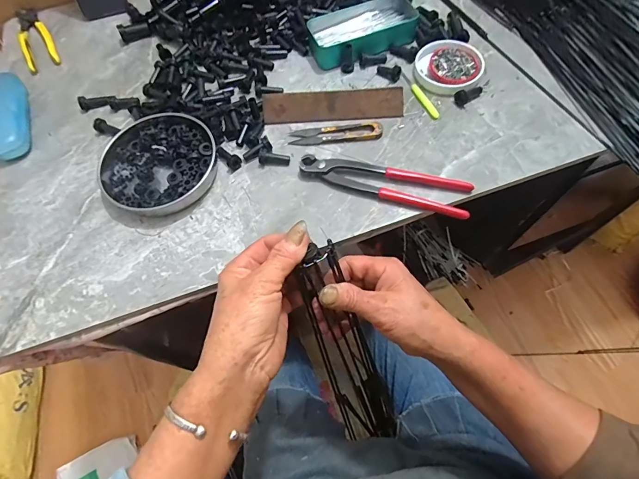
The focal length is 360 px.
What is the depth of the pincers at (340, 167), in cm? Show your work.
Edges: (299, 170), (468, 212)
Physical size across the view ≈ 19.9 cm
Size in the image = √((468 − 299)² + (212 − 170)²) = 174 px
Depth = focal length × physical size / size in the image = 360 × 19.9 / 174 = 41.2 cm
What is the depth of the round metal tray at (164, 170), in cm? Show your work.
Edges: (98, 164), (217, 164)
Physical size across the view ≈ 14.5 cm
Size in the image = 217 − 98 = 119 px
Depth = focal length × physical size / size in the image = 360 × 14.5 / 119 = 43.9 cm
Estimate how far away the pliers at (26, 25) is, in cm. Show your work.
Edges: (16, 14), (38, 71)
Physical size across the view ≈ 9.8 cm
Size in the image = √((38 − 16)² + (71 − 14)²) = 61 px
Depth = focal length × physical size / size in the image = 360 × 9.8 / 61 = 57.8 cm
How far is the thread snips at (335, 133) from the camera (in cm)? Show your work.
Edges: (288, 142), (383, 132)
Physical size across the view ≈ 12.0 cm
Size in the image = √((383 − 288)² + (142 − 132)²) = 96 px
Depth = focal length × physical size / size in the image = 360 × 12.0 / 96 = 45.0 cm
